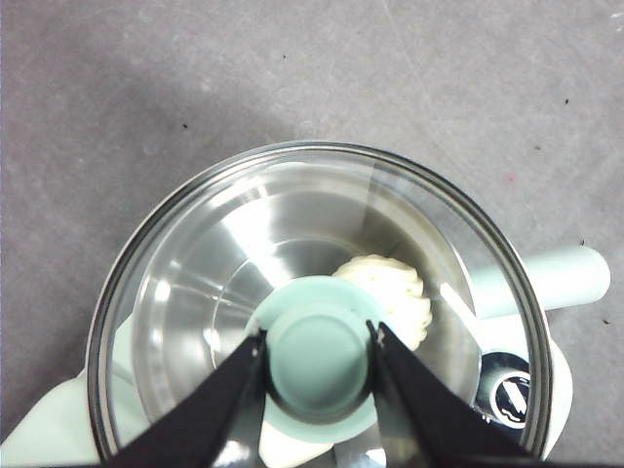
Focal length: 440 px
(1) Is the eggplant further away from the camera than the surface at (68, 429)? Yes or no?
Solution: Can't see any eggplant.
(2) Looking at this photo, what's the depth of the pleated bun? Roughly is fine.
Solution: Roughly 179mm.
(3) Where in the image can you see the round green knob?
Solution: (321, 362)
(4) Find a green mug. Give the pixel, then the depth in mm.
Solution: Not in the image.
